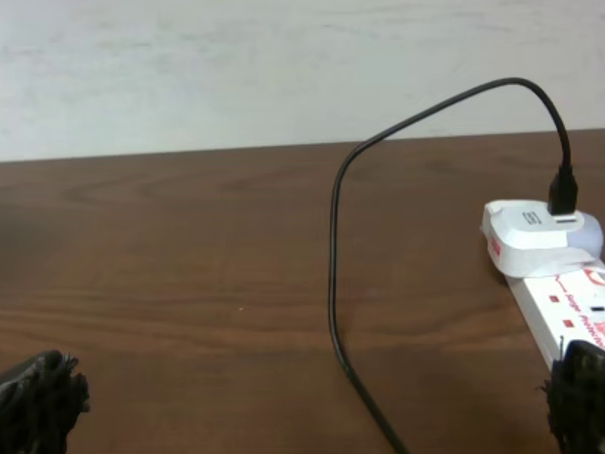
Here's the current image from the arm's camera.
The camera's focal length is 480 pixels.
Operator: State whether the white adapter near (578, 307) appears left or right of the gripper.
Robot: right
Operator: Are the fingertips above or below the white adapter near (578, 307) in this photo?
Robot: below
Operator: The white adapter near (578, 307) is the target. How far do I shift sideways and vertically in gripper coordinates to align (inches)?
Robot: 6.7 in right, 4.1 in down
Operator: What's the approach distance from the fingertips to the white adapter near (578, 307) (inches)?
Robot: 7.0 in
